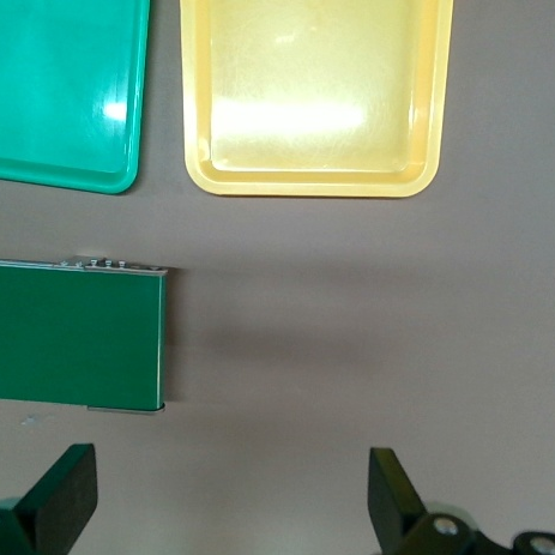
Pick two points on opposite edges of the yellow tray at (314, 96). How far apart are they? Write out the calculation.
Actual size: about 26.1 cm
Edges: (185, 98), (442, 98)
Size in the image = 442 - 185 = 257 px
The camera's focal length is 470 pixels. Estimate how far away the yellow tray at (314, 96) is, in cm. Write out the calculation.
Depth = focal length * actual size / size in the image = 470 * 26.1 / 257 = 47.7 cm
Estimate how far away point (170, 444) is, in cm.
59.3
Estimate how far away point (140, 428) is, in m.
0.589
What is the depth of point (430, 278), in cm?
53.9
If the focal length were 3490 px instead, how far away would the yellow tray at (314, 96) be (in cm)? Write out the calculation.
Depth = focal length * actual size / size in the image = 3490 * 26.1 / 257 = 354.4 cm
